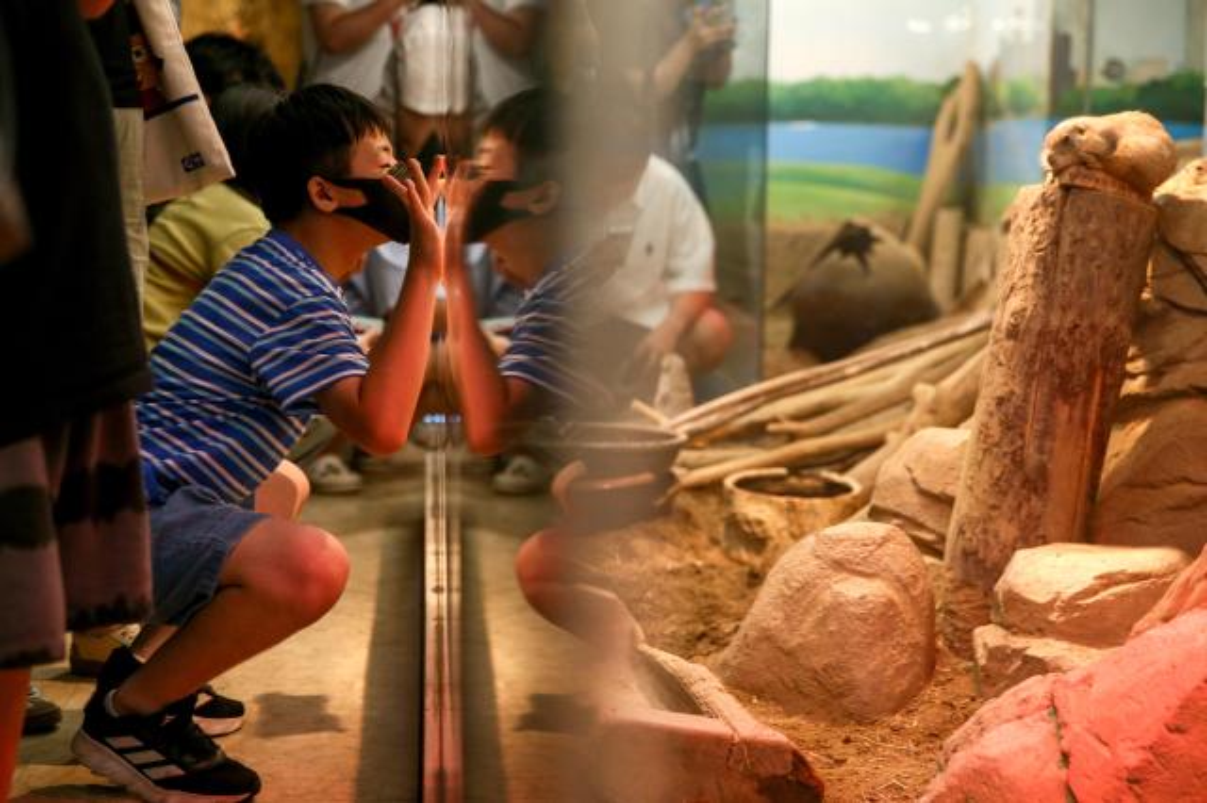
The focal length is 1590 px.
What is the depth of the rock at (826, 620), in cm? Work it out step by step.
Opposite edges: (717, 663), (935, 663)
Actual size ≈ 30.9 cm
Size in the image = 935 - 717 = 218 px
Depth = focal length * actual size / size in the image = 1590 * 30.9 / 218 = 225.4 cm
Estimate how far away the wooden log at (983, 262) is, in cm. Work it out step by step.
Opposite edges: (985, 226), (969, 299)
Actual size ≈ 30.6 cm
Size in the image = sqrt((985 - 969)^2 + (299 - 226)^2) = 75 px
Depth = focal length * actual size / size in the image = 1590 * 30.6 / 75 = 648.7 cm
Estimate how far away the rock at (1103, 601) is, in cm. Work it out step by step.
Opposite edges: (994, 586), (1163, 594)
Actual size ≈ 22.9 cm
Size in the image = sqrt((1163 - 994)^2 + (594 - 586)^2) = 169 px
Depth = focal length * actual size / size in the image = 1590 * 22.9 / 169 = 215.4 cm
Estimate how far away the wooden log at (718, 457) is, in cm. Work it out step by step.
Opposite edges: (679, 453), (761, 450)
Actual size ≈ 12.8 cm
Size in the image = sqrt((761 - 679)^2 + (453 - 450)^2) = 82 px
Depth = focal length * actual size / size in the image = 1590 * 12.8 / 82 = 248.2 cm
